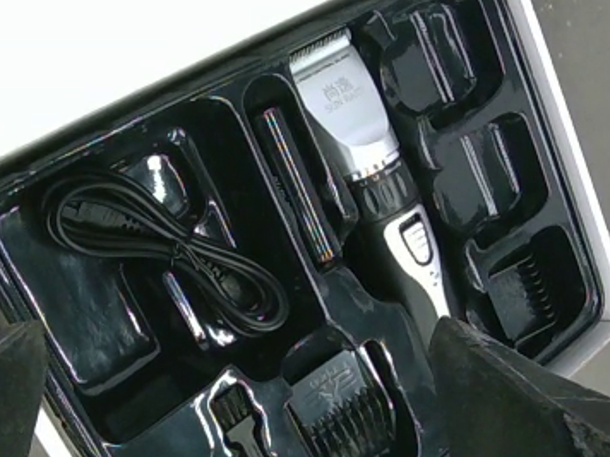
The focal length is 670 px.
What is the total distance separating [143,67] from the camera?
0.711ft

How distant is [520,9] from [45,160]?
8.72 inches

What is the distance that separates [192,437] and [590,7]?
1.191 ft

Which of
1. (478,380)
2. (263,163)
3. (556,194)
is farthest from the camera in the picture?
(556,194)

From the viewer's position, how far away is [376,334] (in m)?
0.28

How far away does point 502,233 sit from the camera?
32.5 centimetres

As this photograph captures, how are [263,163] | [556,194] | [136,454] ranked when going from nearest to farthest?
[136,454], [263,163], [556,194]

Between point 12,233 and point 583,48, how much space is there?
35.8cm

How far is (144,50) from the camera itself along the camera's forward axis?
0.22 m

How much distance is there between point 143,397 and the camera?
0.25 m

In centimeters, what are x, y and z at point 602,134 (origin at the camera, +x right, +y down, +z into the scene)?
(18.6, -5.9, 44.5)

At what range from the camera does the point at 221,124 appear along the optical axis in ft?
0.83

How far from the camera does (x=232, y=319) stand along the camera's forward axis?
10.40 inches

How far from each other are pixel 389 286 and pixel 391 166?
52 mm

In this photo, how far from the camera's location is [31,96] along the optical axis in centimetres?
19.7

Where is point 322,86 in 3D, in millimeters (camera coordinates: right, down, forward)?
(7, -59, 283)

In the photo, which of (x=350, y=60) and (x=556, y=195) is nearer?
(x=350, y=60)

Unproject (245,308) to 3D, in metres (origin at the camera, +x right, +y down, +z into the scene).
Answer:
(-0.025, 0.033, 0.274)

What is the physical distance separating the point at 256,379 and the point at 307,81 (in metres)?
0.12

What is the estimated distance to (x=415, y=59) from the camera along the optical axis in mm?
310

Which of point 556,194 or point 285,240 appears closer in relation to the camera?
point 285,240

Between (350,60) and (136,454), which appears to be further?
(350,60)

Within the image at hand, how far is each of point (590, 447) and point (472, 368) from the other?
0.137ft
